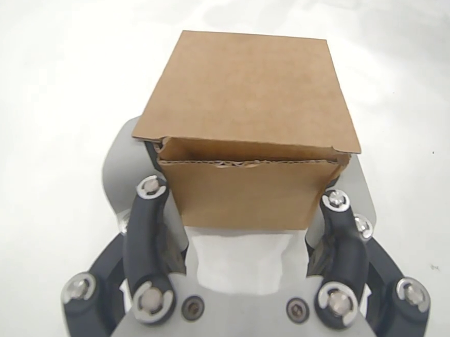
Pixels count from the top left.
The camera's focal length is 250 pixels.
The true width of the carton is 3.3 inches.
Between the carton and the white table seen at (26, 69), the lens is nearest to the carton.
